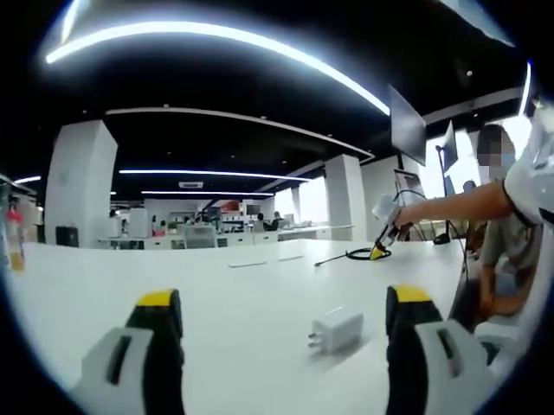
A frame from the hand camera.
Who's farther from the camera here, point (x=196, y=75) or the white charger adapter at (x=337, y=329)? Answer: point (x=196, y=75)
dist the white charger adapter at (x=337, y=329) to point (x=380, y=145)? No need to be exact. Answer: 5236 millimeters
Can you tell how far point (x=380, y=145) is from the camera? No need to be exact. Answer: 4260 millimeters
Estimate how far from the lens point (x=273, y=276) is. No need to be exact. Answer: 461 millimeters
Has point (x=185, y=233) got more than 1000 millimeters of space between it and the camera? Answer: yes
